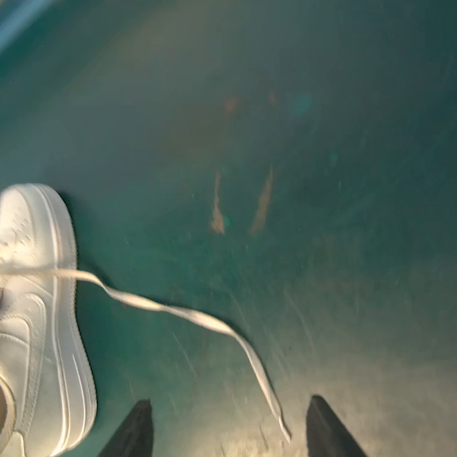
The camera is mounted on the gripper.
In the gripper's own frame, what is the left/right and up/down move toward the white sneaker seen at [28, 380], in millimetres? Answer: Left: 175 mm, down: 147 mm.
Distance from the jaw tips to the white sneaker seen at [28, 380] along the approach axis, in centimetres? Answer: 13.5 cm.
